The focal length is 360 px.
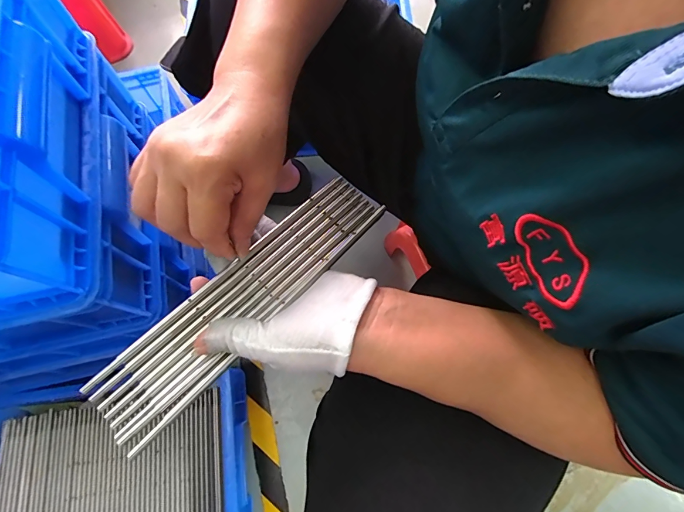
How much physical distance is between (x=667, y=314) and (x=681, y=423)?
73 millimetres

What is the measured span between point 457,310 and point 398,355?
0.059 metres

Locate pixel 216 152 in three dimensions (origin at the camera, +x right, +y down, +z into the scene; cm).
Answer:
(-7.6, -6.2, 22.0)

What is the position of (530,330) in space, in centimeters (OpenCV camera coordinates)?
(13.1, 5.2, 25.5)

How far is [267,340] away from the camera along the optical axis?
0.756 ft

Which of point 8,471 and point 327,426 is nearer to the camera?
point 327,426

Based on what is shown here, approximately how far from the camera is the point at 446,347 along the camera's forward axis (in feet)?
0.783

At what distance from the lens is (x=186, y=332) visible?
269 mm

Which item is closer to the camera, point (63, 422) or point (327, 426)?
point (327, 426)

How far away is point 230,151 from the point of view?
22.4cm

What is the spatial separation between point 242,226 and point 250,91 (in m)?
0.091

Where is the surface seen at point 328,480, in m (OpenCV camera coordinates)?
(-0.010, 0.174, 0.283)

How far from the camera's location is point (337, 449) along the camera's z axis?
29.4cm

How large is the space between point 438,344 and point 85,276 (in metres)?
0.283

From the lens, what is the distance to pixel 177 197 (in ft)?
0.758

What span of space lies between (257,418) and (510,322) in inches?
20.47

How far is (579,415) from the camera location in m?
0.236

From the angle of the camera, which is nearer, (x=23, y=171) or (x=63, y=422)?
(x=23, y=171)

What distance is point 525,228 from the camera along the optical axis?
0.186 metres

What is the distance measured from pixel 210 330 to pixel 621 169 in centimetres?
23.6

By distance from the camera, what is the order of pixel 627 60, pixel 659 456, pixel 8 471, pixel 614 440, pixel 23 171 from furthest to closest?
pixel 8 471 → pixel 23 171 → pixel 614 440 → pixel 659 456 → pixel 627 60

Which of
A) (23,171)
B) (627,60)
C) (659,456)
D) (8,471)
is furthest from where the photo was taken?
(8,471)

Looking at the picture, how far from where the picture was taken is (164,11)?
0.964m
